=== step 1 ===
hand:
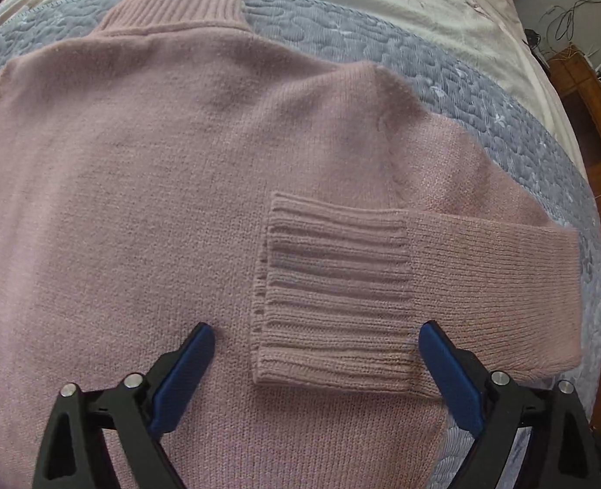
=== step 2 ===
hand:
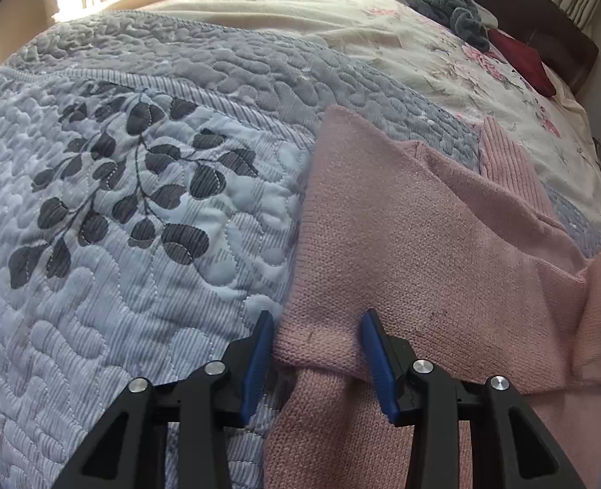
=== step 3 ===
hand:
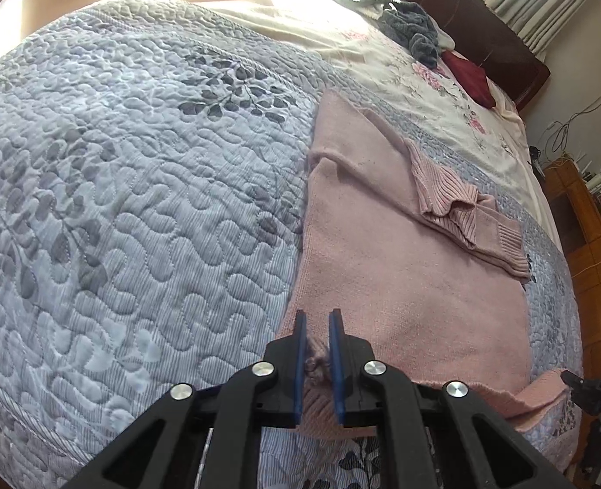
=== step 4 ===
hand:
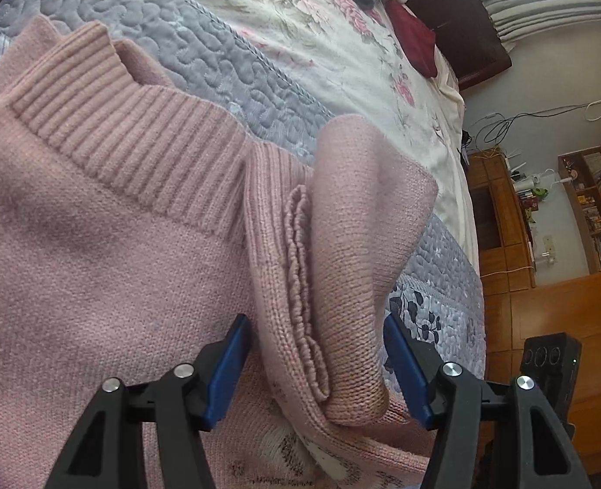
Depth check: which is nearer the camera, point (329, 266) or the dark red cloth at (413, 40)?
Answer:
point (329, 266)
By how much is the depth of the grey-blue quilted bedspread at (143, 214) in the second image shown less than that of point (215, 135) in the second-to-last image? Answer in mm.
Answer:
131 mm
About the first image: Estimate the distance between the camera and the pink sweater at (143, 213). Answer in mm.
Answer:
112 mm
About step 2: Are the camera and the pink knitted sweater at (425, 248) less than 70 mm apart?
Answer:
no
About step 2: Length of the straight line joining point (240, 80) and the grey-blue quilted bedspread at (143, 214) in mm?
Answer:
130 mm
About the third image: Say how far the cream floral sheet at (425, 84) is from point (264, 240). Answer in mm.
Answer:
830 mm
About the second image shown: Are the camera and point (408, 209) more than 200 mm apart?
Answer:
no
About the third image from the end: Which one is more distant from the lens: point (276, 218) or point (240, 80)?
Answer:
point (240, 80)
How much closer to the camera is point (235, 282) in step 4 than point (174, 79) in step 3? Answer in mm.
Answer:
131 mm
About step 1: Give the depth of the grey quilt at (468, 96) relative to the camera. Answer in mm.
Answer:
195 mm
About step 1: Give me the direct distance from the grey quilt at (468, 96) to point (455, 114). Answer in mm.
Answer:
47 mm
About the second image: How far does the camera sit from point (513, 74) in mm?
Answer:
472 mm
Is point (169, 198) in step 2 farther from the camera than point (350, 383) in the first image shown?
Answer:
yes
